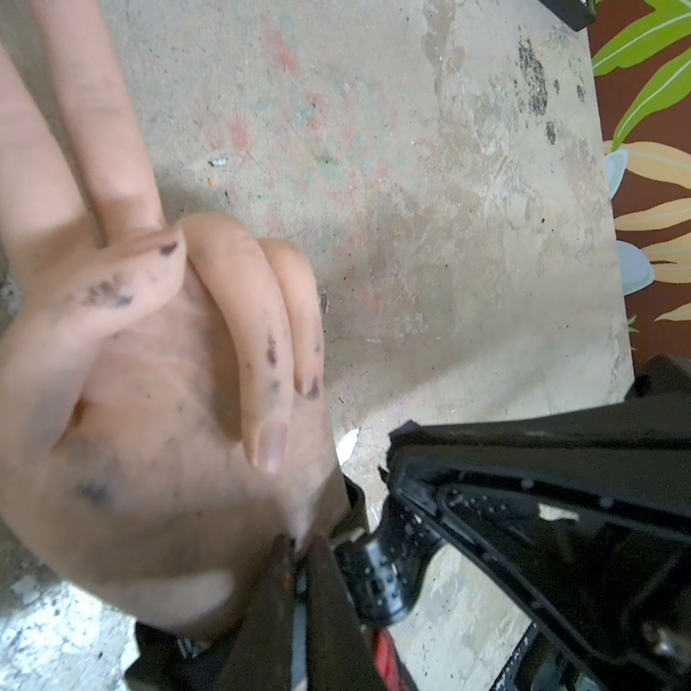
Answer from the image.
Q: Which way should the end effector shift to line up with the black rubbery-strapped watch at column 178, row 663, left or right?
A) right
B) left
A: B
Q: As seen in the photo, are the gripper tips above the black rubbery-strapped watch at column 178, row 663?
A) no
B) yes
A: B
